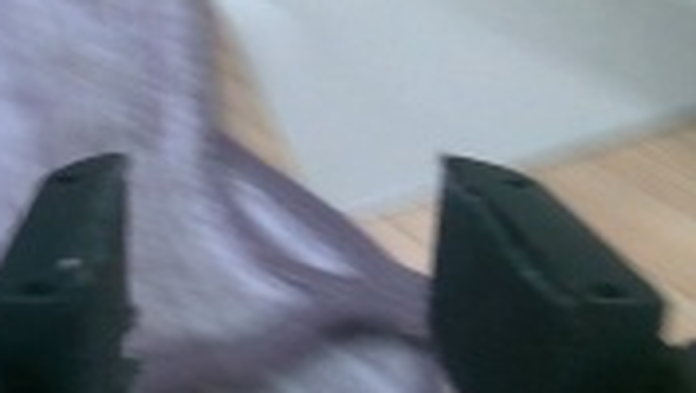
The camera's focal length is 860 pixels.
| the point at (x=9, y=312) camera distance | 2.7 inches |
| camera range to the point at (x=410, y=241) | 7.5 inches |
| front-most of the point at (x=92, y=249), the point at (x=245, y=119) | the point at (x=92, y=249) |
